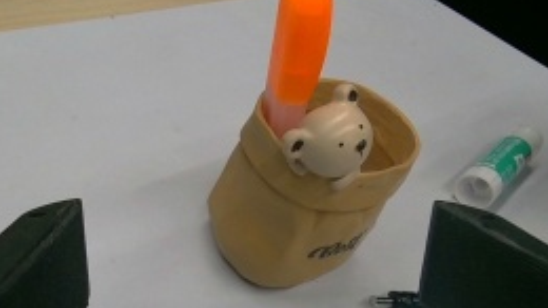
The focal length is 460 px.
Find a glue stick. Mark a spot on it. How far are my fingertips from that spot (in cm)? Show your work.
Where the fingertips would meet: pixel (264, 254), depth ~ 11.4 cm
Glue stick: pixel (490, 176), depth ~ 28.8 cm
Ahead = object depth - fingertip depth = 28.8 - 11.4 = 17.4 cm
Right of the fingertips ~ 15.8 cm
Down from the fingertips ~ -3.8 cm
Distance = sqrt(ahead**2 + right**2 + down**2) = sqrt(17.4**2 + 15.8**2 + (-3.8)**2) = 23.8 cm
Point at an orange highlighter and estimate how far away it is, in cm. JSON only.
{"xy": [304, 3], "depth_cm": 15.1}
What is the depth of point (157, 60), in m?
0.344
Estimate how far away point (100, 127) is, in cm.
28.3
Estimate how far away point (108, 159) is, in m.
0.267
